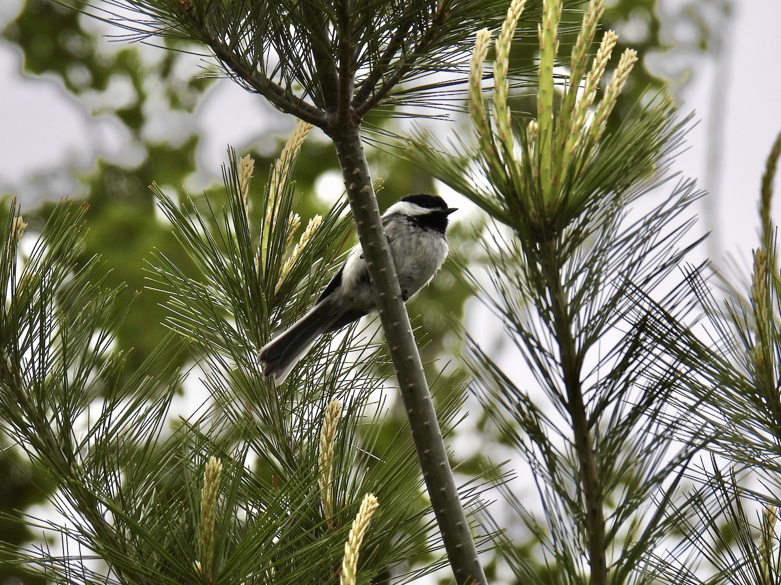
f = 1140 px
Input: The black-capped chickadee at 355,281 is how far from the camera, in inches? Answer in JSON.
Output: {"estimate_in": 22.2}
